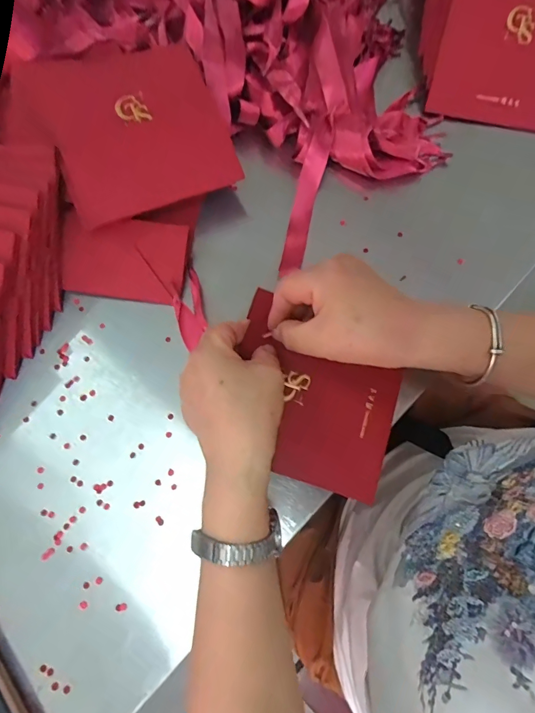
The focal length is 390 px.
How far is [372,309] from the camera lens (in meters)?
0.263

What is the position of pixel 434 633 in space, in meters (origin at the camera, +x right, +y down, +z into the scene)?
(0.090, 0.149, 0.208)

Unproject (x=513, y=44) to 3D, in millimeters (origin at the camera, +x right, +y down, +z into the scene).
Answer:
(241, -304, 399)

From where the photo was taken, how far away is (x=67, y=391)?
33.5 centimetres

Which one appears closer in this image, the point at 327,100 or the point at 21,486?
the point at 21,486

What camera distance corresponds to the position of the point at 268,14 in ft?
1.327

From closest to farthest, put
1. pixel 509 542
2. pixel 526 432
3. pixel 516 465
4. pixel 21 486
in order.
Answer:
pixel 509 542 < pixel 516 465 < pixel 21 486 < pixel 526 432

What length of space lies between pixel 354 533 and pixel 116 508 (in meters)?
0.232

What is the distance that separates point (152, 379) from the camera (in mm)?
338

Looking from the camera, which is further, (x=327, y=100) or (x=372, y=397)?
(x=327, y=100)

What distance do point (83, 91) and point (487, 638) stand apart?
0.486 meters

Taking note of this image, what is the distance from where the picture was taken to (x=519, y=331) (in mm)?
279

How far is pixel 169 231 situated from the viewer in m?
0.353

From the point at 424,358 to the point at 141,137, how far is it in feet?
0.994

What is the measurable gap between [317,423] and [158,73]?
0.347 m

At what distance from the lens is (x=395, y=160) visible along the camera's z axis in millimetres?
392

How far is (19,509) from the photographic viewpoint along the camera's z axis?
12.05 inches

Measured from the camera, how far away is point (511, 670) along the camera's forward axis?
0.170m

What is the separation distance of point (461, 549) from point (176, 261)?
31.0 cm

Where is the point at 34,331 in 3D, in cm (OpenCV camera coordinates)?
(-20.3, -2.1, 34.1)

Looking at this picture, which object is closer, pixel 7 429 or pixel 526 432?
pixel 7 429

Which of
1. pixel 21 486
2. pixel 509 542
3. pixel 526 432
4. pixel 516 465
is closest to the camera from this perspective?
pixel 509 542

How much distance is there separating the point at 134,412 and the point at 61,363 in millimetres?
80
